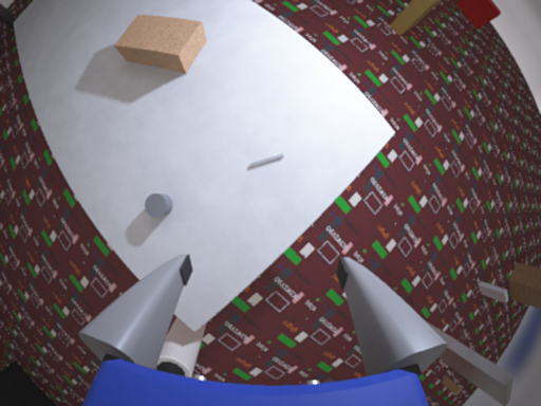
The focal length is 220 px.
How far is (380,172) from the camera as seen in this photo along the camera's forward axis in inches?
42.07

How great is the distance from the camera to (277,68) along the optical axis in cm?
38.8

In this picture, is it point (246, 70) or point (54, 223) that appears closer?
point (246, 70)

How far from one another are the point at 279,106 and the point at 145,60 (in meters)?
0.295

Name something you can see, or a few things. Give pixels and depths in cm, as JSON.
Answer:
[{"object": "box", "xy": [162, 41], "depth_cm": 29.8}, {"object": "cylinder", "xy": [159, 205], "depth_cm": 33.3}]

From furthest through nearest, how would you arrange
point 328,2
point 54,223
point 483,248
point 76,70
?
point 483,248 → point 328,2 → point 54,223 → point 76,70

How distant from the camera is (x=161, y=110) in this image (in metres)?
0.364

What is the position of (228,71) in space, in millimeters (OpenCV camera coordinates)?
(-81, -256, 377)

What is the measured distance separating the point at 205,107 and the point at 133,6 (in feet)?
1.365

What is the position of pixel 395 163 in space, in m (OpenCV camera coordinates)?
(0.687, -0.217, 1.080)

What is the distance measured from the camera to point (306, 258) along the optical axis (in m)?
1.026

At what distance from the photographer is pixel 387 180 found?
107.3 cm

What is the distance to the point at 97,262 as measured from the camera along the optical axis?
90.4cm

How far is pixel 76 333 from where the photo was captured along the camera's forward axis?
870mm

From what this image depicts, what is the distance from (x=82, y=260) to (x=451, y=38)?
10.878 feet

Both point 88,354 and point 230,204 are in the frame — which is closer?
point 230,204

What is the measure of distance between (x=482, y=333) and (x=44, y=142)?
401.5cm

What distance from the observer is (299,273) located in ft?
3.356
